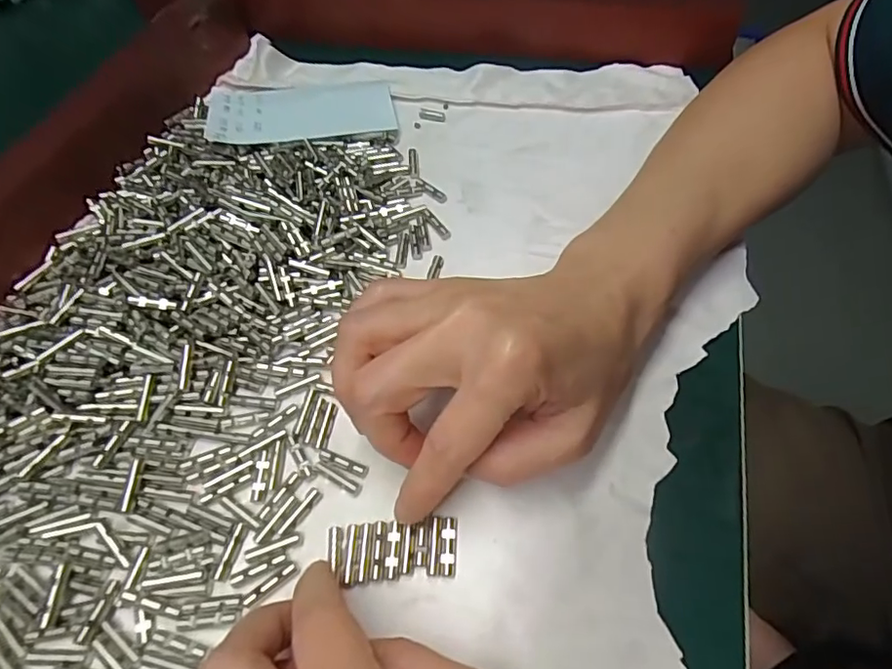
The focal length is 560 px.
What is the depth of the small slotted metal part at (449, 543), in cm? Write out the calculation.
Edge pixels: (450, 517), (446, 577)
Real size ≈ 2.2 cm
Size in the image = sqrt((450 - 446)^2 + (577 - 517)^2) = 60 px
Distance from the camera = focal length * real size / size in the image = 560 * 2.2 / 60 = 20.5 cm
